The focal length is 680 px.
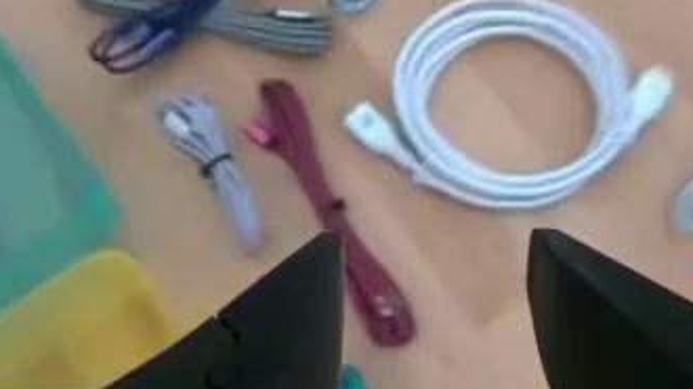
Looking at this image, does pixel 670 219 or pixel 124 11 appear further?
pixel 124 11

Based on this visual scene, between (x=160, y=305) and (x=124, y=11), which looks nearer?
(x=160, y=305)

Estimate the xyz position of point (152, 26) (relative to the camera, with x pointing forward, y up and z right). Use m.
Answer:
(0.405, 0.102, -0.117)

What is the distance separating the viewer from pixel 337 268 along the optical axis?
9.5cm

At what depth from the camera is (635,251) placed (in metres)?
0.38

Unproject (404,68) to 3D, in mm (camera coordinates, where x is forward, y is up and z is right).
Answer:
(398, 75, 34)

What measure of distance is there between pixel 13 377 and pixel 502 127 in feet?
0.99

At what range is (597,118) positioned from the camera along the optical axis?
39.3 centimetres

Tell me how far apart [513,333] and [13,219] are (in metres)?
0.29

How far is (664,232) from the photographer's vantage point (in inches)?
14.92

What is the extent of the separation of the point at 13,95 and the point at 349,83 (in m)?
0.21

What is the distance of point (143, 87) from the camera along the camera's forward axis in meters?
0.42

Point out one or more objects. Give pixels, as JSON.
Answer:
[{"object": "dark red cable", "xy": [326, 202]}, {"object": "white coiled cable", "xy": [513, 97]}]

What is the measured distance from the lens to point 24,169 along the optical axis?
0.40m

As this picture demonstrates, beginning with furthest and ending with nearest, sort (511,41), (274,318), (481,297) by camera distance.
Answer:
(511,41), (481,297), (274,318)

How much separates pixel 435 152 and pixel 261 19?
5.40 inches

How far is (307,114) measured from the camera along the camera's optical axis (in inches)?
16.06

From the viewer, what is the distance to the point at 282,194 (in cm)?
39.4
